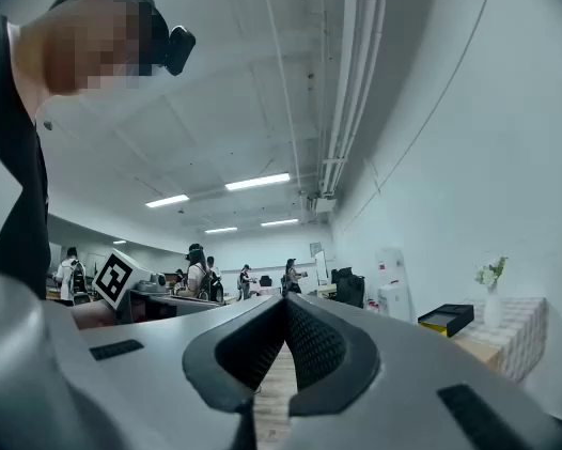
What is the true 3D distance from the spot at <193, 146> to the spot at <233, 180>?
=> 4.5 ft.
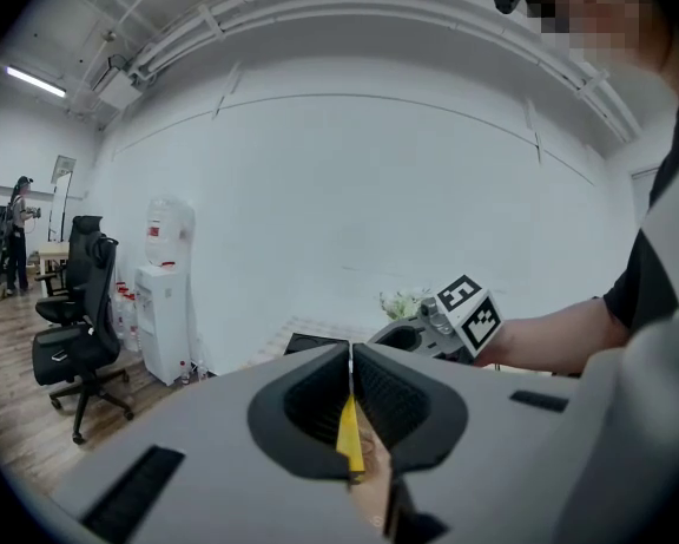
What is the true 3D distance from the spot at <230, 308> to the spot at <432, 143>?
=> 5.3 ft.
